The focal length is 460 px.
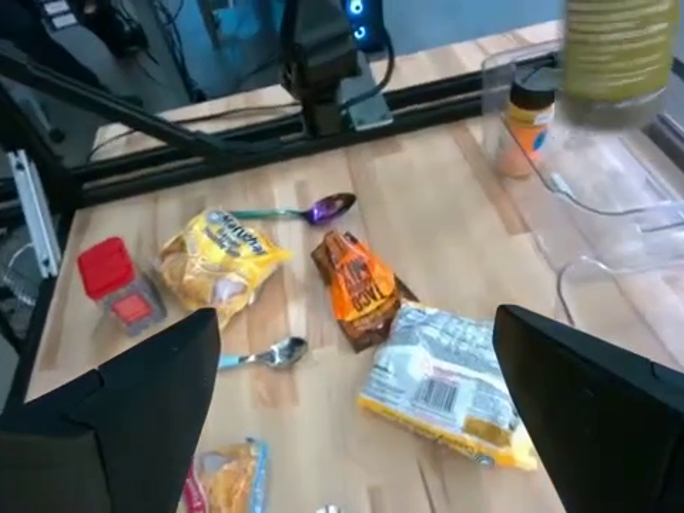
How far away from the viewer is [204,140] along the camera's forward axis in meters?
0.574

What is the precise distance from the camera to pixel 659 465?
6.8 cm

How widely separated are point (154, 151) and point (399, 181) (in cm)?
34.2

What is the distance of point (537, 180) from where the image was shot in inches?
21.00

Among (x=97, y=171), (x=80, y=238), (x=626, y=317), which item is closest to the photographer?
(x=626, y=317)

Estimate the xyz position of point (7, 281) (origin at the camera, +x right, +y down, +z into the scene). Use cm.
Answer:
(-81.2, 6.1, 108.7)

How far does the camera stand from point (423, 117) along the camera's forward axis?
1.999 ft

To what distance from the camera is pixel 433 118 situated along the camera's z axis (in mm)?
612

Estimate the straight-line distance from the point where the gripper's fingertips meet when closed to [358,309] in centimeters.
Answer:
34.5

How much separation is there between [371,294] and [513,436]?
0.179 m

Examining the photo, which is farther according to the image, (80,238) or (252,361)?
(80,238)

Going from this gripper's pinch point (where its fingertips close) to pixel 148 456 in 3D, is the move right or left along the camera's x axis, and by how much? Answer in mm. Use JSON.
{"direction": "left", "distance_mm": 37}

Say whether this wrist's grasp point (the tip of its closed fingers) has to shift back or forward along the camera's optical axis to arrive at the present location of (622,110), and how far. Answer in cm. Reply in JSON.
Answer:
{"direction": "forward", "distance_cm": 9.6}

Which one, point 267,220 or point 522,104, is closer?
point 522,104

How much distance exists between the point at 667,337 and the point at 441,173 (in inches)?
11.07

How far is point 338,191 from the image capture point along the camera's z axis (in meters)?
0.567

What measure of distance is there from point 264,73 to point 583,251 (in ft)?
6.799

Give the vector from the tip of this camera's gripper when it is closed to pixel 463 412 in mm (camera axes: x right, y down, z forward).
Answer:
(84, 98, 239)

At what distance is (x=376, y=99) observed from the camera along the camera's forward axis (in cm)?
62.2

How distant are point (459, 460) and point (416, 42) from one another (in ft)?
7.817

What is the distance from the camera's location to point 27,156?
533 mm

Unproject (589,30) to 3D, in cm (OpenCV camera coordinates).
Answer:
(10.1, -9.2, 19.1)

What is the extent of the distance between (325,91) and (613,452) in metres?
0.540

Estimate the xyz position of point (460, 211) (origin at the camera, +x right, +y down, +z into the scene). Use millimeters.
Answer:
(132, -50, 521)

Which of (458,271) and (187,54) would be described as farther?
(187,54)

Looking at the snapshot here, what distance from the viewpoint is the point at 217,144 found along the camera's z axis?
1.916 feet

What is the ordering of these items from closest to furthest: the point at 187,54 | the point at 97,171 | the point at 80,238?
1. the point at 80,238
2. the point at 97,171
3. the point at 187,54
